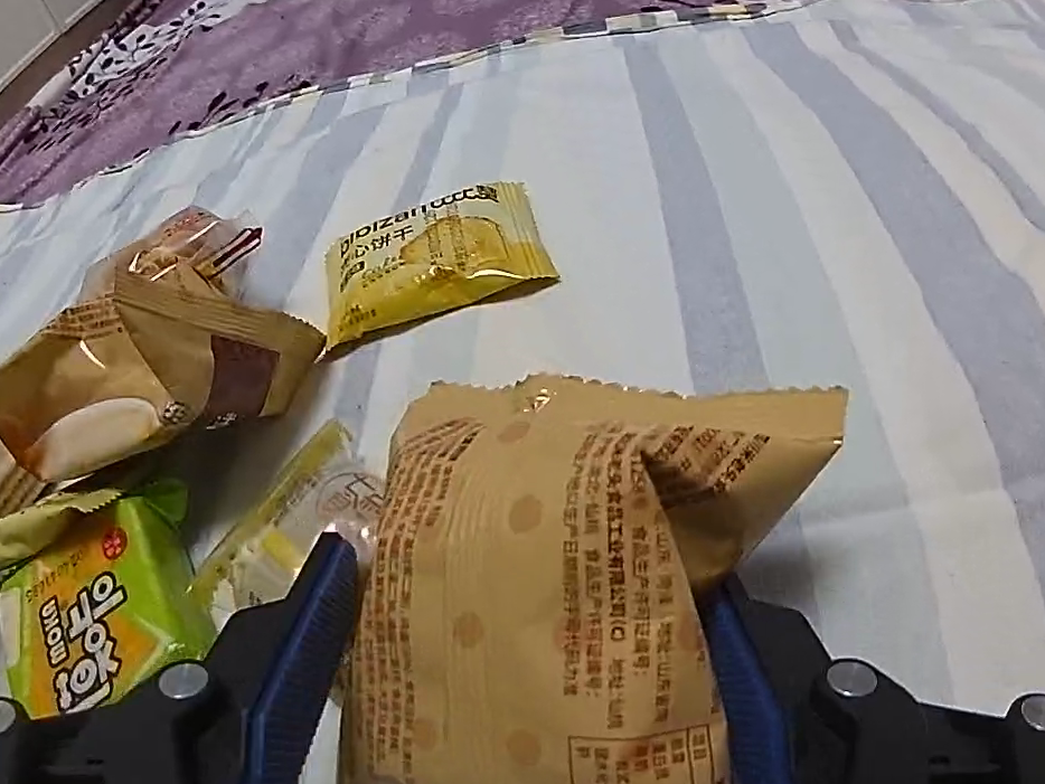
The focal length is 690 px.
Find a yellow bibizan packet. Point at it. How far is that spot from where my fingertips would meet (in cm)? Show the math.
Where the fingertips would meet: at (520, 557), depth ≈ 12.9 cm
Yellow bibizan packet: at (463, 248), depth ≈ 20.7 cm
Ahead = object depth − fingertip depth = 20.7 − 12.9 = 7.8 cm
Right of the fingertips ≈ -1.7 cm
Down from the fingertips ≈ -7.3 cm
Straight-line distance = √(ahead² + right² + down²) = √(7.8² + (-1.7)² + (-7.3)²) = 10.8 cm
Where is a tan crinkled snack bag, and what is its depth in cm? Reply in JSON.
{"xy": [532, 774], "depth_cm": 8.2}
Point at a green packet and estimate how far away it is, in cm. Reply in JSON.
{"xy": [97, 612], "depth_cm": 13.5}
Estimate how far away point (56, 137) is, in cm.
80.3
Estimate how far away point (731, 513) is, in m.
0.10
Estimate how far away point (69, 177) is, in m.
0.66
